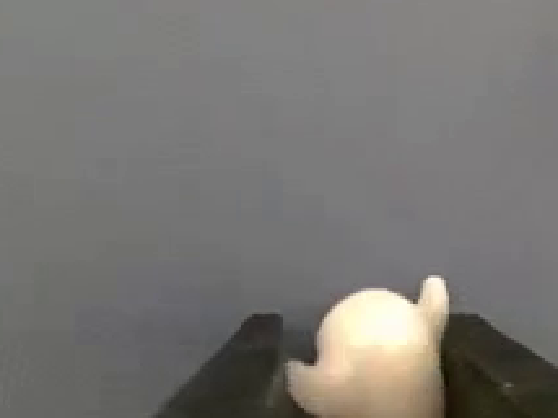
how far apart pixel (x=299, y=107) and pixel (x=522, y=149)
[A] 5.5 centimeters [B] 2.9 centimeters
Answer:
B
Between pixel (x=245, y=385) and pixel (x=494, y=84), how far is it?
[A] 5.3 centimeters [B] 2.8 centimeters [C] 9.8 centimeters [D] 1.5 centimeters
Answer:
A
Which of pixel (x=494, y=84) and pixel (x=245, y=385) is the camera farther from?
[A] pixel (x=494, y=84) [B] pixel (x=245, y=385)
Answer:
A
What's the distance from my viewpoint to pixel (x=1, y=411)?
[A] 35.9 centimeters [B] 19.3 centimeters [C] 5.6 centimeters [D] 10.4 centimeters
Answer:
D
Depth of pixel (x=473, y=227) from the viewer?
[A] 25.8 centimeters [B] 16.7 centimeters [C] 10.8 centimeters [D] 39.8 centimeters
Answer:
C
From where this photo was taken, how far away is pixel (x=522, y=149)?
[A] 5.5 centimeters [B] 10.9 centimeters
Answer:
B
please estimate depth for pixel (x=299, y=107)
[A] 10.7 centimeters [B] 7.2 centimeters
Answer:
A
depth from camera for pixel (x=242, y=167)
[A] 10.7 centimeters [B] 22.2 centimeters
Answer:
A
